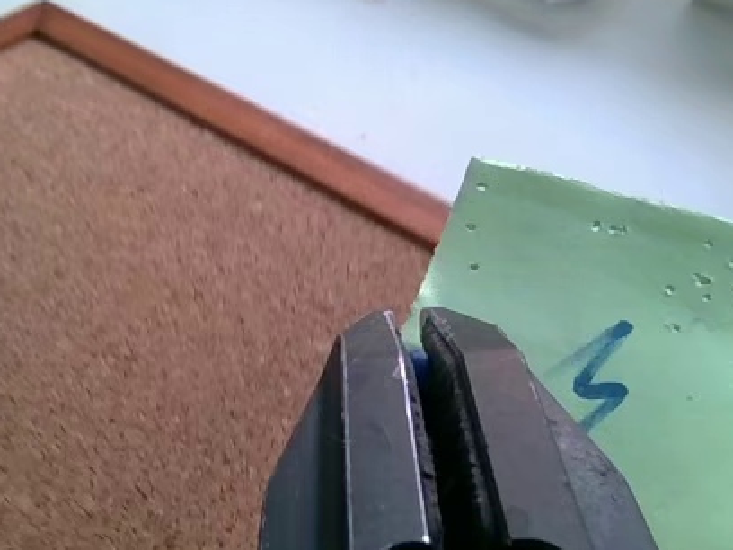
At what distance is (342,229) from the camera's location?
0.710 ft

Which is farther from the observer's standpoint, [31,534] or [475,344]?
[31,534]

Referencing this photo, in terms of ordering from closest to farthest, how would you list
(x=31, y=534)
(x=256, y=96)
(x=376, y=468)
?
(x=376, y=468), (x=31, y=534), (x=256, y=96)

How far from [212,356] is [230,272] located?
0.030 meters

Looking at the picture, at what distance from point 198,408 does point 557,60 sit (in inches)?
8.25

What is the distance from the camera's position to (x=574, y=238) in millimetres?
117

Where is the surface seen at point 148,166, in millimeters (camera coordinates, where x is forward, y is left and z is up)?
(233, 73, 36)

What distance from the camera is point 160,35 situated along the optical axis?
0.302m

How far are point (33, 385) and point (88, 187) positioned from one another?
0.077m

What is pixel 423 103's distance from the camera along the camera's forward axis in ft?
0.889

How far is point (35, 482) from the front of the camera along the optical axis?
15.4 centimetres

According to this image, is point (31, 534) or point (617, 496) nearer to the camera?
point (617, 496)

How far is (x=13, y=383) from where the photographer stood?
17.2 cm

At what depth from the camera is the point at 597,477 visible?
0.066m

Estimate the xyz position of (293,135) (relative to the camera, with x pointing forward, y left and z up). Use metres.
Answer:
(0.244, 0.025, 0.048)

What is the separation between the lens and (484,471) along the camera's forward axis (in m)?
0.064

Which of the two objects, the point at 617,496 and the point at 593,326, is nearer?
the point at 617,496

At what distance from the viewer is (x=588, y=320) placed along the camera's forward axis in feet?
0.364

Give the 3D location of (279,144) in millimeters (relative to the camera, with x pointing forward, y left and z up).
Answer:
(241, 30, 44)

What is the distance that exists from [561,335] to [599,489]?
0.048 metres

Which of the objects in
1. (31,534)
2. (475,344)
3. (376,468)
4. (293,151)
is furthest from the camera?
(293,151)

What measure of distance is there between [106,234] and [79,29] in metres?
0.124

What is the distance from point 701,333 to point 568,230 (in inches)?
1.00
